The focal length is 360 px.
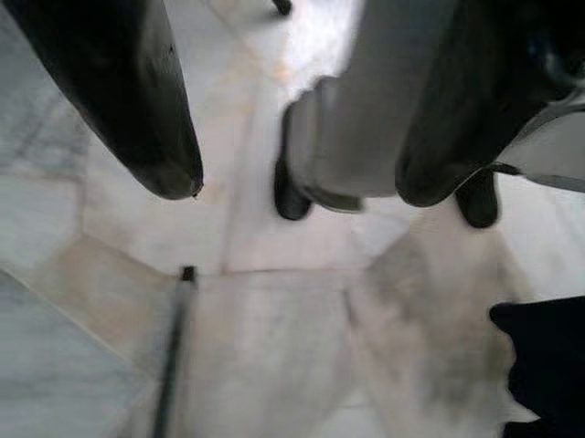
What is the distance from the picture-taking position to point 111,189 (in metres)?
0.562

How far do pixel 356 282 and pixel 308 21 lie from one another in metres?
0.444

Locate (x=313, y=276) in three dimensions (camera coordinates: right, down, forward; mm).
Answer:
(35, 79, 589)

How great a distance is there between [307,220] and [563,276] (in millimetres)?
461

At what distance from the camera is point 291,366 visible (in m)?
0.577

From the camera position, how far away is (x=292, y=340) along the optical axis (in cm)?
57.9

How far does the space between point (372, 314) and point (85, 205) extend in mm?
482

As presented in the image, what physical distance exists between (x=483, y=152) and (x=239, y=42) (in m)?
0.607

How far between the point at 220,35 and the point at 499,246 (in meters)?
0.588

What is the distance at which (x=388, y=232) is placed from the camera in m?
0.609

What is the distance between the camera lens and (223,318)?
0.566 metres

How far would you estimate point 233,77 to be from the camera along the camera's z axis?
0.589 m

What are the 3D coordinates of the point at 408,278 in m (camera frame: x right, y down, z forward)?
(0.194, 0.086, 0.607)

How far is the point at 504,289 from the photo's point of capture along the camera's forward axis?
2.041 feet

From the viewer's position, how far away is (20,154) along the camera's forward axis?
1.806 feet

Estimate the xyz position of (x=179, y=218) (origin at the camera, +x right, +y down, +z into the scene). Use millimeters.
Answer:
(-174, -13, 569)

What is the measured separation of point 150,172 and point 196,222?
1.658 ft

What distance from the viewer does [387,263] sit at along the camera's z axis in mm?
605
